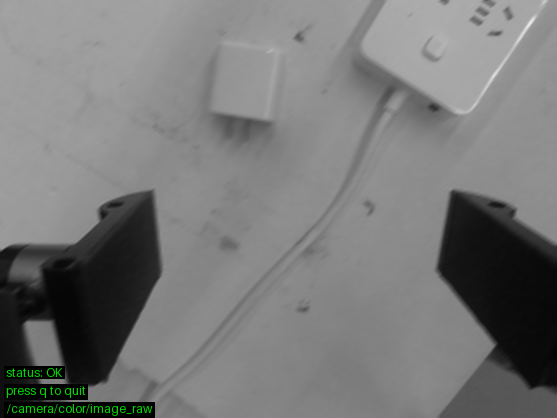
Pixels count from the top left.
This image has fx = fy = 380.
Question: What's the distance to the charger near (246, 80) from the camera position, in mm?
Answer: 254 millimeters.

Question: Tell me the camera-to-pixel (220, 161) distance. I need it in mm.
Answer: 291 millimeters.

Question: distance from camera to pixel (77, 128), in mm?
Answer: 293 millimeters.

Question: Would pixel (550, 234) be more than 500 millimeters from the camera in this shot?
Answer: No.

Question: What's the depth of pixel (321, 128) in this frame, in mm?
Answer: 283 millimeters.

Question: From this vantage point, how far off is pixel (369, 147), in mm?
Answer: 279 millimeters.

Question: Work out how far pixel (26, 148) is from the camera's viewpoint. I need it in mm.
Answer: 298 millimeters.

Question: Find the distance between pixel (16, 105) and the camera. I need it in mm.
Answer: 293 millimeters.

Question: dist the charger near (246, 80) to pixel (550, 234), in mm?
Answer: 250 millimeters.

